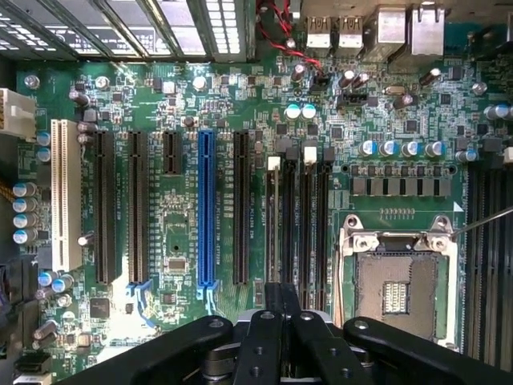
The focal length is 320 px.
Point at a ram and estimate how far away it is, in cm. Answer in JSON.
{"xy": [272, 220], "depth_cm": 19.0}
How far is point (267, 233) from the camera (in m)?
0.190
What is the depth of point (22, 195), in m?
0.181
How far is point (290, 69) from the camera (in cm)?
18.9
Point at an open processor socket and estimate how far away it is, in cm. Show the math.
Position in the image: (397, 281)
Opposite edges: (341, 282), (456, 282)
Size in the image = 456 − 341 = 115 px
True size ≈ 7.2 cm
Depth = focal length × true size ÷ size in the image = 320 × 7.2 ÷ 115 = 20.0 cm
